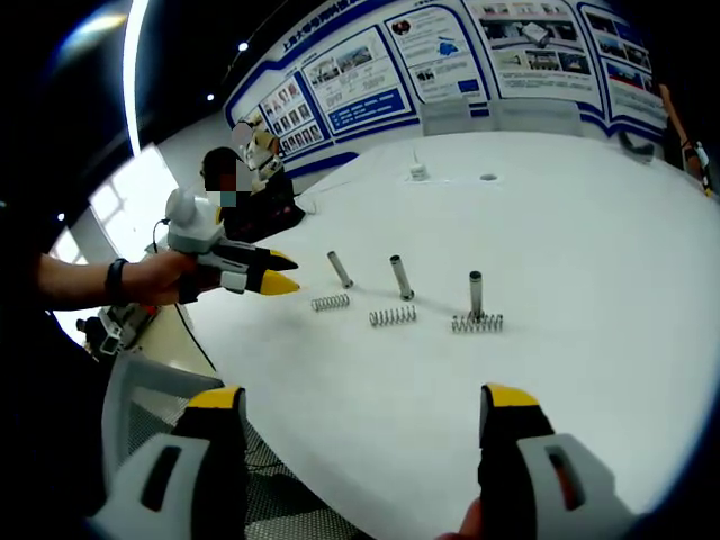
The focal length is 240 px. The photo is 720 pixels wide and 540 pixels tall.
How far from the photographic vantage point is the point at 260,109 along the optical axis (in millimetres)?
2777

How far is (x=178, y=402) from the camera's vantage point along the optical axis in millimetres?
1098

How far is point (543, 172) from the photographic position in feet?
1.256

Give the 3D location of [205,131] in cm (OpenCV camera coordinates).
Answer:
(-305.3, -283.9, 311.3)

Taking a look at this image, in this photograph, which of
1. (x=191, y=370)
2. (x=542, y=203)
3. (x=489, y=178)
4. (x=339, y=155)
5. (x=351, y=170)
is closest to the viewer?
(x=542, y=203)

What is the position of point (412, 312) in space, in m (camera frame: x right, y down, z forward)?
(0.054, 0.037, 0.259)

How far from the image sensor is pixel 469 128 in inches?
57.83

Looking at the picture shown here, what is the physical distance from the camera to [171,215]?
19.2cm

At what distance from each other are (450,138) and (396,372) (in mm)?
962

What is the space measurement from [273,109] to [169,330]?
3.415 meters

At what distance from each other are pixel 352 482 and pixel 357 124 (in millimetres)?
2894

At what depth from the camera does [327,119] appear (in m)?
2.419

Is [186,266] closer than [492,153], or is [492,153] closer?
[186,266]

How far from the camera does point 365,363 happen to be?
0.755 feet

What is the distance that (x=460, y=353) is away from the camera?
19.9 cm

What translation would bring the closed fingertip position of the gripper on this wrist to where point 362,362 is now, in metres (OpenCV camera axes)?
(-0.005, 0.024, 0.106)

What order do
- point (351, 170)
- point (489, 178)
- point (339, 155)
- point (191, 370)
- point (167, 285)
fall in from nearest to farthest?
1. point (167, 285)
2. point (489, 178)
3. point (351, 170)
4. point (191, 370)
5. point (339, 155)

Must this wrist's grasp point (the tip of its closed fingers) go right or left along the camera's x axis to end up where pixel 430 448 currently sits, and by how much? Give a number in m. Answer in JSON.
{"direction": "right", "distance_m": 0.048}

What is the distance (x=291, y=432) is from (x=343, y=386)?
7.4 centimetres

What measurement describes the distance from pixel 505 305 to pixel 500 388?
0.150 m

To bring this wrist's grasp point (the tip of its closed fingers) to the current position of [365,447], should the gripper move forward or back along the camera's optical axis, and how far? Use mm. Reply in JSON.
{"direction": "forward", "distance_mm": 38}

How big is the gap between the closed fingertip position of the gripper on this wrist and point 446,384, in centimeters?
9.4

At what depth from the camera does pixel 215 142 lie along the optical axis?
3340 mm

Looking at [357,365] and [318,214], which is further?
[318,214]

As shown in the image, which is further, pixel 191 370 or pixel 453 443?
pixel 191 370

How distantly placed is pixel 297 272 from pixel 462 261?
0.922ft

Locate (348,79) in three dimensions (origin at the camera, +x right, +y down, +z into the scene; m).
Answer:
(-0.171, -2.123, 1.852)
